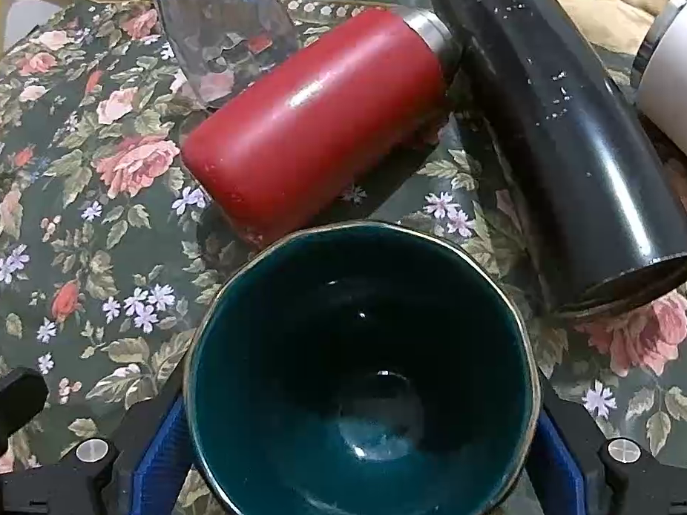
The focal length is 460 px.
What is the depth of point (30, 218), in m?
0.237
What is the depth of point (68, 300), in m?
0.205
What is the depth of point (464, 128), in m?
0.211
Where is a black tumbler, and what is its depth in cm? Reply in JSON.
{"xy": [612, 242], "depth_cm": 12.0}
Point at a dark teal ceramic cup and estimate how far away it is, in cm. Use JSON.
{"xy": [365, 382], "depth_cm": 13.3}
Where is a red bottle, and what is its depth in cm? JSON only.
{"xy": [323, 118], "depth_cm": 16.4}
